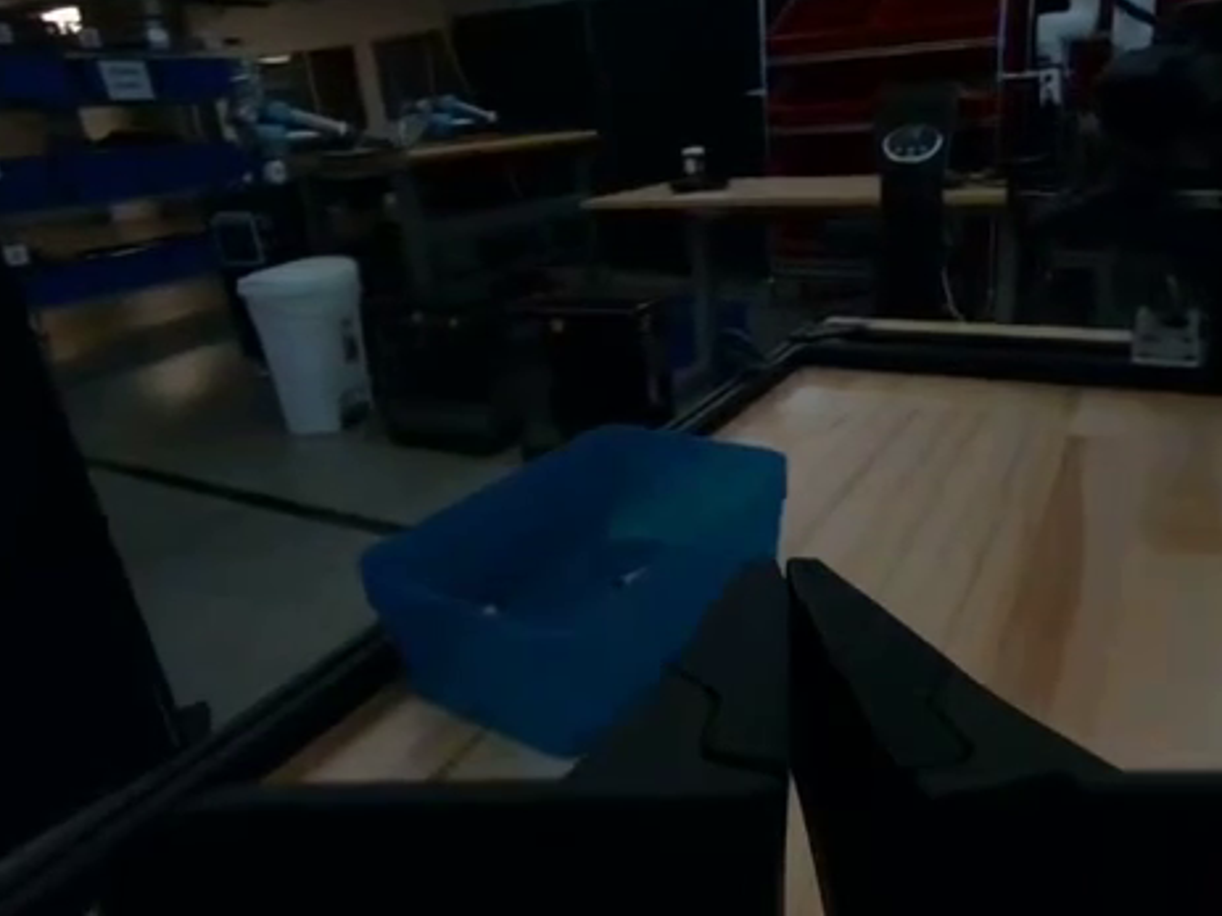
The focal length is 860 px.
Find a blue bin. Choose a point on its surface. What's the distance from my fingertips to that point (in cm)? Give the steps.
Where the fingertips would meet: at (787, 598), depth ≈ 11.0 cm
Blue bin: at (547, 589), depth ≈ 44.3 cm
Ahead = object depth − fingertip depth = 44.3 − 11.0 = 33.3 cm
Right of the fingertips ≈ -9.3 cm
Down from the fingertips ≈ 5.4 cm
Distance = √(ahead² + right² + down²) = √(33.3² + (-9.3)² + 5.4²) = 35.0 cm
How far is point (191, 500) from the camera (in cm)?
276.2
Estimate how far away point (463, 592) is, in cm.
42.3
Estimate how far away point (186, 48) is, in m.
3.94
